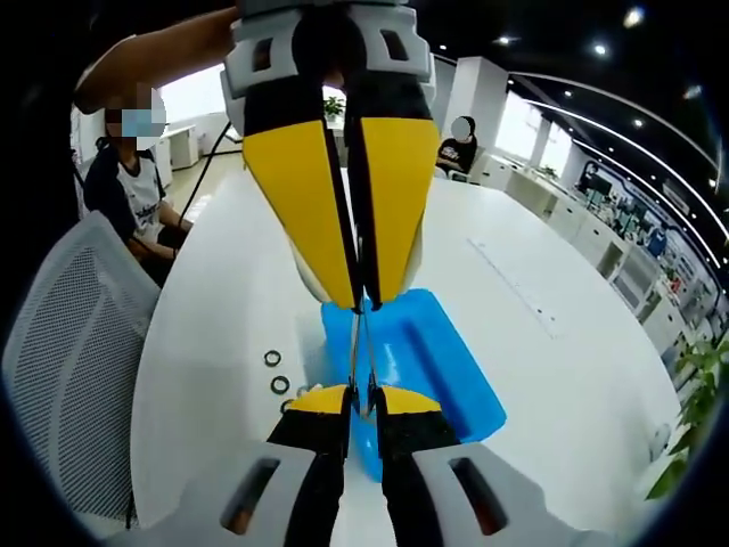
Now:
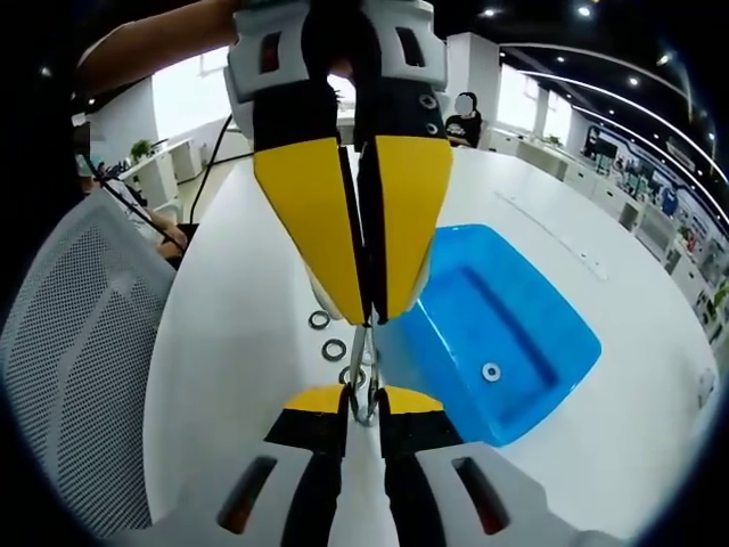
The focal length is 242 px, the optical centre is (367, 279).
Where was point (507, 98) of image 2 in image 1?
[508, 125]
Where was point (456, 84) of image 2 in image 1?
[457, 107]
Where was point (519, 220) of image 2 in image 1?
[481, 270]
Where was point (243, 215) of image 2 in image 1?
[222, 241]
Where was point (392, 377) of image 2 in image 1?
hidden
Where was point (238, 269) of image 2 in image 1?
[212, 299]
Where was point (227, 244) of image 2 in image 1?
[205, 270]
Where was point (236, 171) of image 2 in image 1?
[224, 183]
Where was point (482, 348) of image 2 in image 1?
hidden
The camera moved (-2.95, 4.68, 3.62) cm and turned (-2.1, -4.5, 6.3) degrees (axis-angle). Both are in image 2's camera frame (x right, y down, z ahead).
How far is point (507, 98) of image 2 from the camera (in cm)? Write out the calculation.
Match in image 1: (508, 125)
Lens distortion: too large to triangulate
Estimated depth ~ 310.4 cm
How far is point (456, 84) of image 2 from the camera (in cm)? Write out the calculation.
Match in image 1: (457, 107)
Lens distortion: too large to triangulate
Estimated depth ~ 288.4 cm
